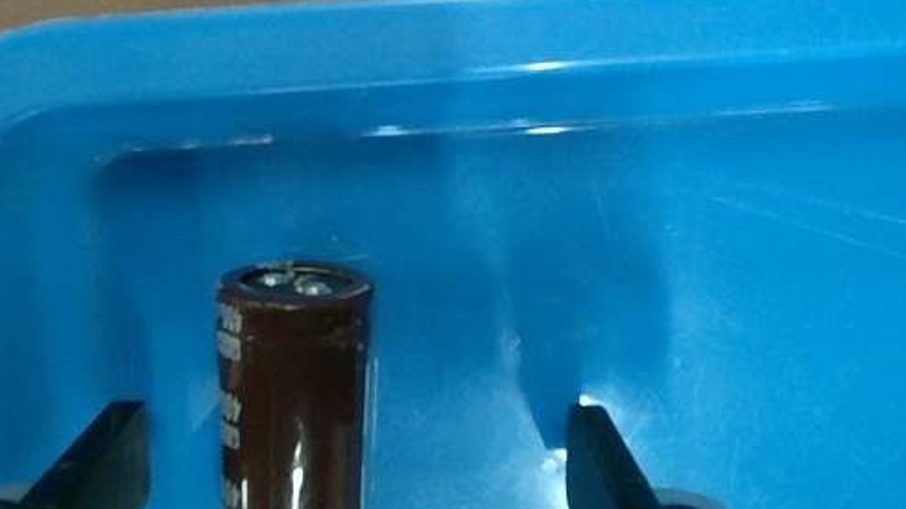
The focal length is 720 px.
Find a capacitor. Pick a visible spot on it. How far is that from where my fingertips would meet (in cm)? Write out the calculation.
Where the fingertips would meet: at (357, 444), depth ≈ 16.4 cm
Capacitor: at (288, 434), depth ≈ 12.6 cm
Ahead = object depth − fingertip depth = 12.6 − 16.4 = -3.8 cm
Right of the fingertips ≈ -1.0 cm
Down from the fingertips ≈ -1.6 cm
Distance = √(ahead² + right² + down²) = √((-3.8)² + (-1.0)² + (-1.6)²) = 4.2 cm
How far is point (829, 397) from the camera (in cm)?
15.1
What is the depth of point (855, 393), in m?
0.151
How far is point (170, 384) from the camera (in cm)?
15.4
